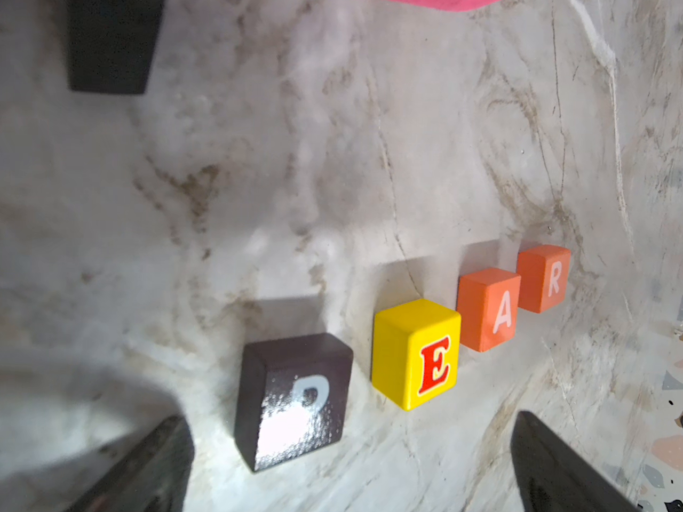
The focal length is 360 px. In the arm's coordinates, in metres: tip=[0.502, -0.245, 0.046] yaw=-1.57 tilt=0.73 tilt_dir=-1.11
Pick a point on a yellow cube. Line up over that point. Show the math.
Yellow cube: pixel (415, 359)
Spot straight below the gripper: (322, 406)
Error right in the picture ≈ 0.035 m
Error up in the picture ≈ 0.004 m
Picture right, in the arm's axes = (cos(yaw), sin(yaw)) = (cos(-1.57), sin(-1.57)) = (0.001, -1.000)
Picture up, in the arm's axes = (-sin(yaw), cos(yaw)) = (1.000, 0.001)
Move = error right × picture right + error up × picture up = 0.035 × (0.001, -1.000) + 0.004 × (1.000, 0.001) = (0.004, -0.035) m
New position = tip + move = (0.502, -0.245) + (0.004, -0.035) = (0.506, -0.280) m
Length of the move = √(0.004² + (-0.035)²) = 0.035 m
Lined up before moving (within 0.02 m)? 0.035 ≥ 0.02, so no
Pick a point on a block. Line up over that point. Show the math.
Block: pixel (294, 382)
Spot straight below the gripper: (322, 406)
Error right in the picture ≈ -0.009 m
Error up in the picture ≈ 0.011 m
Picture right, in the arm's axes = (cos(yaw), sin(yaw)) = (cos(-1.57), sin(-1.57)) = (0.001, -1.000)
Picture up, in the arm's axes = (-sin(yaw), cos(yaw)) = (1.000, 0.001)
Move = error right × picture right + error up × picture up = -0.009 × (0.001, -1.000) + 0.011 × (1.000, 0.001) = (0.011, 0.009) m
New position = tip + move = (0.502, -0.245) + (0.011, 0.009) = (0.513, -0.236) m
Length of the move = √(0.011² + 0.009²) = 0.014 m
Lined up before moving (within 0.02 m)? 0.014 < 0.02, so yes
